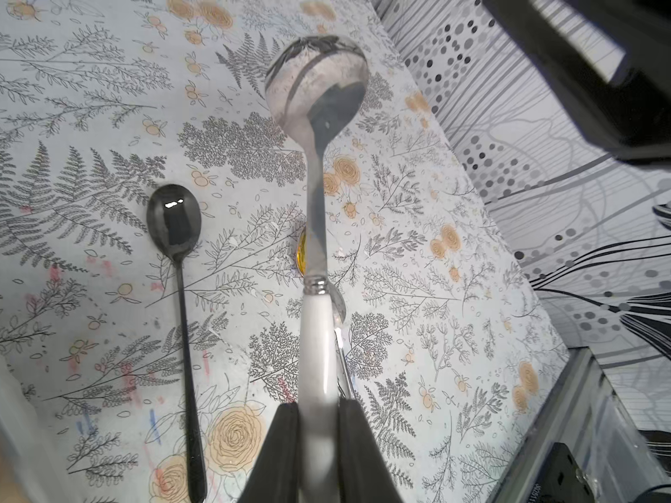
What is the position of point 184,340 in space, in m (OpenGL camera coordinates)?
(-0.111, -0.062, -0.200)

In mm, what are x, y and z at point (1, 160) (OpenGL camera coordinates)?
(-230, 59, -178)

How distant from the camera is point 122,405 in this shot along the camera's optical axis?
170 mm

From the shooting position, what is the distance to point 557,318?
1.803 ft

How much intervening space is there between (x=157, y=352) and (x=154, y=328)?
0.052 feet

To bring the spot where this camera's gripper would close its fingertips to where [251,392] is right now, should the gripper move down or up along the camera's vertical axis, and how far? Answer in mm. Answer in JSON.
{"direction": "down", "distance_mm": 51}

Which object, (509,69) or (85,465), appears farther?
(509,69)

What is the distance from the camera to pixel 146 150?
234 mm

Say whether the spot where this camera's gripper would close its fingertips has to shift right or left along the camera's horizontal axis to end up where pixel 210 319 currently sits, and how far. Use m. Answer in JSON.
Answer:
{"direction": "left", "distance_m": 0.092}

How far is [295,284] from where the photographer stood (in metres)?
0.27

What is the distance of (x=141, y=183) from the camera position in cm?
22.2

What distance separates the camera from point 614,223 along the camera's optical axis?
0.47 metres

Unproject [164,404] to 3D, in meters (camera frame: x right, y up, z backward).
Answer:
(-0.115, -0.097, -0.181)

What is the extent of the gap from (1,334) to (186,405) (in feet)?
0.37

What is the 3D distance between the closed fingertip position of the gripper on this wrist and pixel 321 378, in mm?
21

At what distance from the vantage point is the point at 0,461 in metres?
0.13

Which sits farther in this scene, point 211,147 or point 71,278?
point 211,147

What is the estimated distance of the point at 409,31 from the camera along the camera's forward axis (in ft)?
1.95

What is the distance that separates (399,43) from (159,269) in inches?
25.55

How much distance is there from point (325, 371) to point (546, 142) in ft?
1.88

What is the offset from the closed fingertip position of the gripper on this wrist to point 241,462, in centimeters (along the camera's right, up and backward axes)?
(-6.0, -8.8, -9.9)

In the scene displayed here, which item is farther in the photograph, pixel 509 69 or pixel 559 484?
pixel 509 69

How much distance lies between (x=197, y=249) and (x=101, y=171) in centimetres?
9.2

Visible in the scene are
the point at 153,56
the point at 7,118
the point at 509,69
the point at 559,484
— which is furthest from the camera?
the point at 509,69

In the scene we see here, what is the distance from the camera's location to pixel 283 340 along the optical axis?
0.790 feet

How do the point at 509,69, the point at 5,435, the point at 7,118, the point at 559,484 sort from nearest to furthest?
1. the point at 5,435
2. the point at 7,118
3. the point at 559,484
4. the point at 509,69

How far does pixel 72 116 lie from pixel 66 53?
0.201ft
